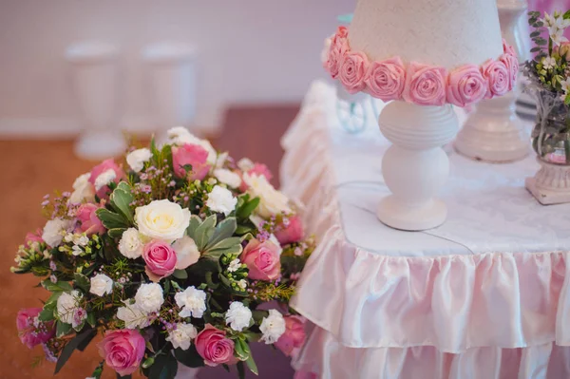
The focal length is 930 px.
What's the z-distance of the spot at pixel (561, 229) from the camera?
1.31 metres.
Camera-to-spot at pixel (488, 65) range?
1.20 metres.
I'm checking: the white rose @ (162, 220) further than 0.6 metres from the camera? Yes or no?
Yes.
